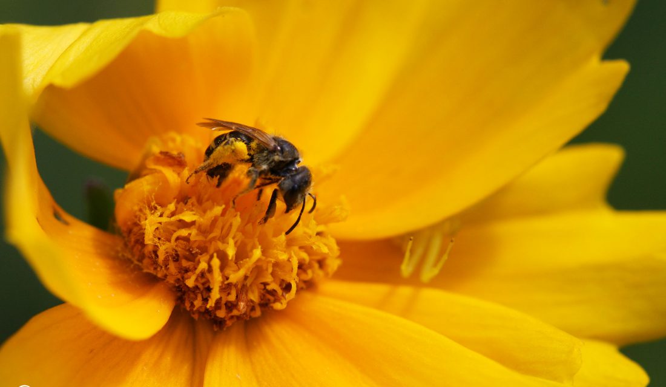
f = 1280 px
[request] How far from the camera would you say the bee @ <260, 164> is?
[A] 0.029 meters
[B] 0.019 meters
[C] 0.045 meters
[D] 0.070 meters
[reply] D
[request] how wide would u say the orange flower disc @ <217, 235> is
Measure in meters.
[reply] 0.012 meters
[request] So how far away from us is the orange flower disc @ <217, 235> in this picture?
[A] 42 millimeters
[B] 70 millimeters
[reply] B
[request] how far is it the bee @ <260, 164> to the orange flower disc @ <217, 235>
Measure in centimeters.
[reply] 0.5 centimeters
